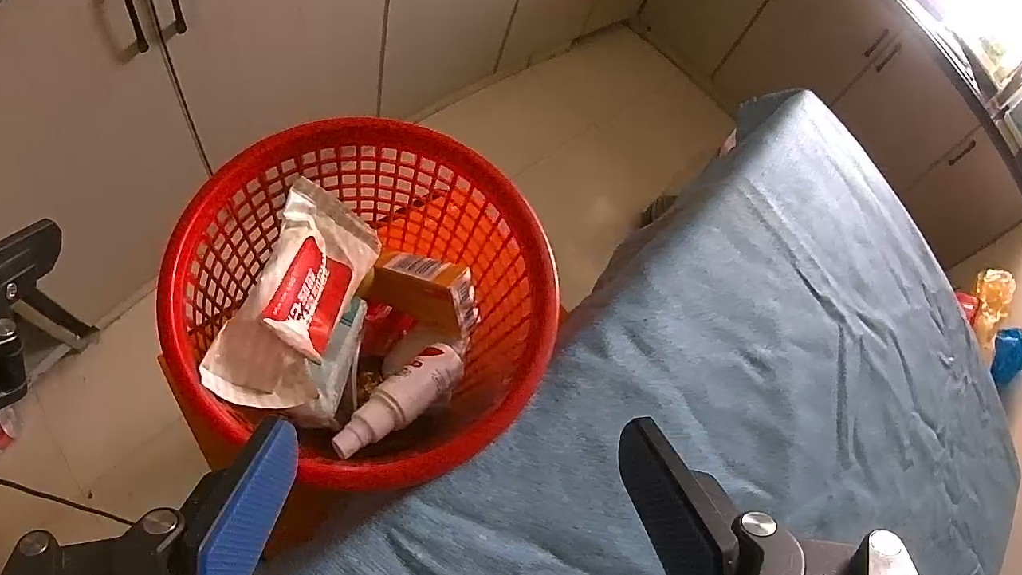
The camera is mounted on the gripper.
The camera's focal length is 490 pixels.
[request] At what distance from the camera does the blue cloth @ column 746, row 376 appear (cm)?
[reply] 26.4
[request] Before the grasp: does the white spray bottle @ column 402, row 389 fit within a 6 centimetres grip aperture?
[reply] yes
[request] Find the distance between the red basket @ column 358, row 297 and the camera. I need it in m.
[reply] 0.285
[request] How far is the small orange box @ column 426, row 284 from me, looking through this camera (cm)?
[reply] 31.1
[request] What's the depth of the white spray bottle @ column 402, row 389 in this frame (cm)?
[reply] 28.5
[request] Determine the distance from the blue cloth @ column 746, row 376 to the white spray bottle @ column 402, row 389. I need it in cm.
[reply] 21.4
